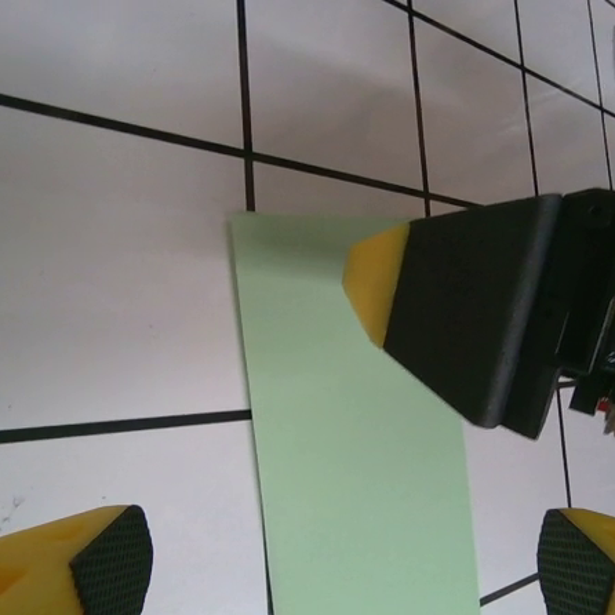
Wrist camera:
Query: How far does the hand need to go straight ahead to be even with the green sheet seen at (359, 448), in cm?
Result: About 11.5 centimeters, forward only.
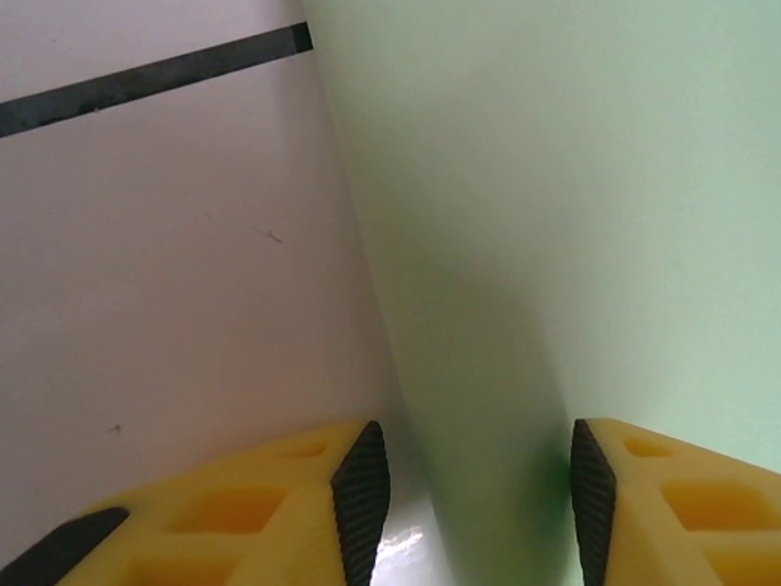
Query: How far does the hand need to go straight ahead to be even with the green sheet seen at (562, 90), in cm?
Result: About 2.9 centimeters, forward only.
